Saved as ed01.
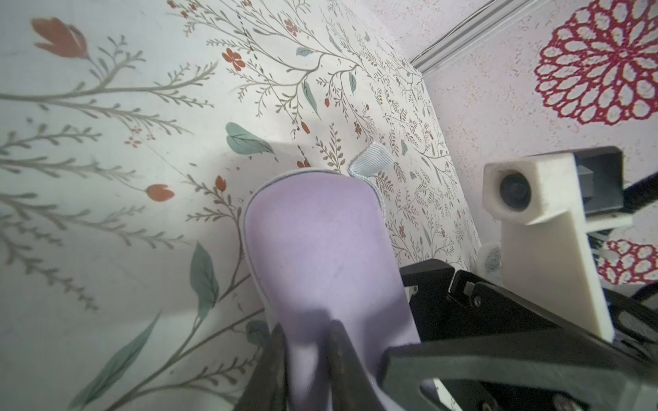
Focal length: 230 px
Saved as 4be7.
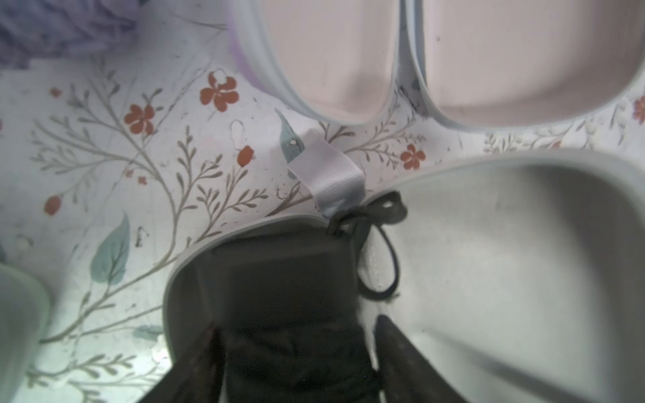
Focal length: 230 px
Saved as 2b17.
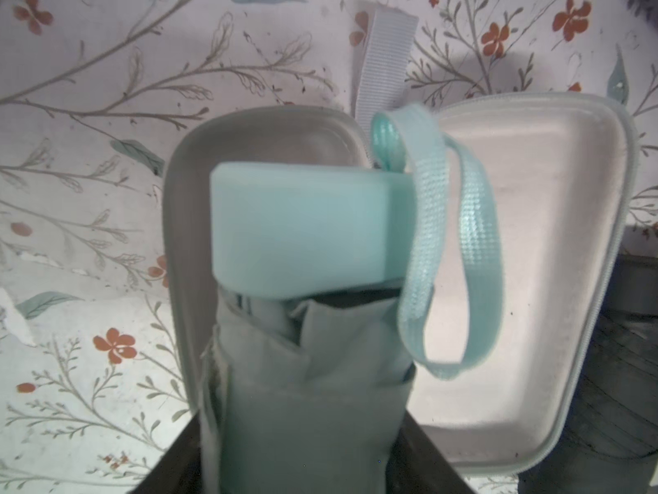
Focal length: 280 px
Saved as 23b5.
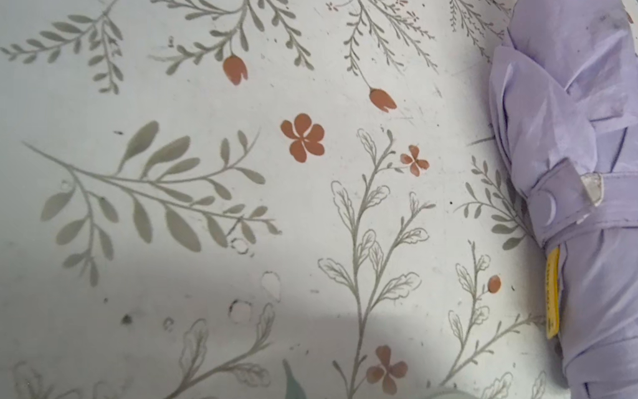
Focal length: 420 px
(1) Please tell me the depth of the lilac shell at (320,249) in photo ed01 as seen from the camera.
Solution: 9.4 cm.
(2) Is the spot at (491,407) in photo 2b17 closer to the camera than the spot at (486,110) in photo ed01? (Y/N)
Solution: Y.
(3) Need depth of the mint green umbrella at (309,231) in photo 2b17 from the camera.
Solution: 5.9 cm.
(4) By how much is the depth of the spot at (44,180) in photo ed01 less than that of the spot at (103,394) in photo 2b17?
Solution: 6.4 cm.
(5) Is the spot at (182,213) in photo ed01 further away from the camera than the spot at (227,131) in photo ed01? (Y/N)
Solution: N.
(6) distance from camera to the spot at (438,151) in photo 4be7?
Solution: 13.0 cm.
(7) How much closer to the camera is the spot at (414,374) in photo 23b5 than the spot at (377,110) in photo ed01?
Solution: 13.4 cm.
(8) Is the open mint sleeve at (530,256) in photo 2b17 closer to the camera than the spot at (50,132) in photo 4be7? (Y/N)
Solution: N.
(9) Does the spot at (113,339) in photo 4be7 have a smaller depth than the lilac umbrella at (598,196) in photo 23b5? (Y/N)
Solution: Y.
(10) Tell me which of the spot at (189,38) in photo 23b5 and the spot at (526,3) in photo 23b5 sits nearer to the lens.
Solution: The spot at (189,38) in photo 23b5.
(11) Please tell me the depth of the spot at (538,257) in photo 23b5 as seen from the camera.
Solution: 16.1 cm.
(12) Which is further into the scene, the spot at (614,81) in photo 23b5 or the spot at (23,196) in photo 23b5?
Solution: The spot at (614,81) in photo 23b5.
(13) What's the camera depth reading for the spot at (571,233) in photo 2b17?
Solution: 14.3 cm.
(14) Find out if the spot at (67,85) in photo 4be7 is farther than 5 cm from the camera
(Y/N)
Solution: Y.
